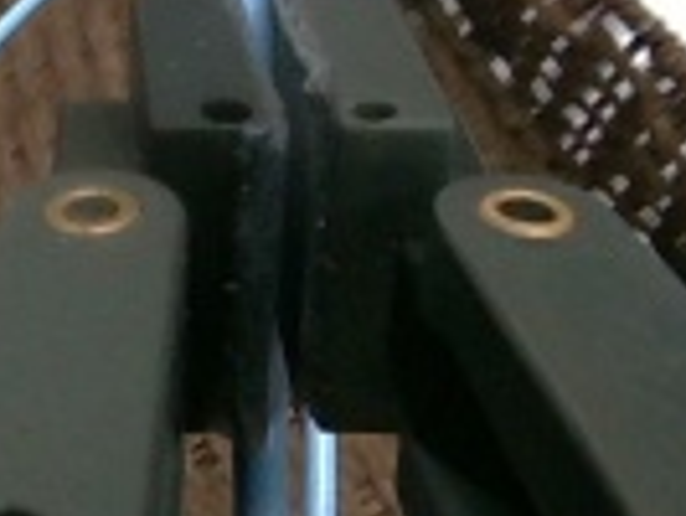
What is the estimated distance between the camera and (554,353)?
0.069m

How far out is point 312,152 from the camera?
0.090m

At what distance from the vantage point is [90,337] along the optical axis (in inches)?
2.62

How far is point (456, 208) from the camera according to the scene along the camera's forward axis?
0.082 meters

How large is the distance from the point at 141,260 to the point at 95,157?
0.022 m

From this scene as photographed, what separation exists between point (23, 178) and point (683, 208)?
167 mm

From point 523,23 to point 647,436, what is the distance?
260 millimetres

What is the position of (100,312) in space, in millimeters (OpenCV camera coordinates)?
(-15, 3, 69)

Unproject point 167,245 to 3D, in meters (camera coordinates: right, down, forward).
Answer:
(-0.012, -0.001, 0.076)

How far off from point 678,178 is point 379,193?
21.4cm

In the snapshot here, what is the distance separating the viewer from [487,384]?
75 mm

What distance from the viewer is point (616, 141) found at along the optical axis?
11.89 inches

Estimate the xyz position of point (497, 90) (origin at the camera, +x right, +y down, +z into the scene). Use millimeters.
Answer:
(44, -49, 332)

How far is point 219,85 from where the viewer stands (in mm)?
91

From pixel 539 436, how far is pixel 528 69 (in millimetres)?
264

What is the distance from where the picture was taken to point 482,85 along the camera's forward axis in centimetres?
33.4

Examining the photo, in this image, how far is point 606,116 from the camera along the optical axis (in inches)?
11.85

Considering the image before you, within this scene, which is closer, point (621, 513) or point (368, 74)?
point (621, 513)

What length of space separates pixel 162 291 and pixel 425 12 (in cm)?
28.9
